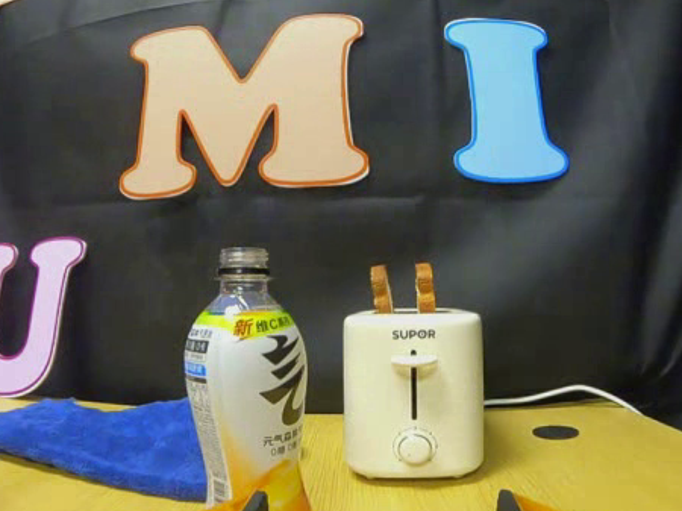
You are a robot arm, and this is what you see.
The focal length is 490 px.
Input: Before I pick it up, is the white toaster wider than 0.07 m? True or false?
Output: True
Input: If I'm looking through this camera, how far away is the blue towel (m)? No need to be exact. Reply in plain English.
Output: Roughly 0.39 m.
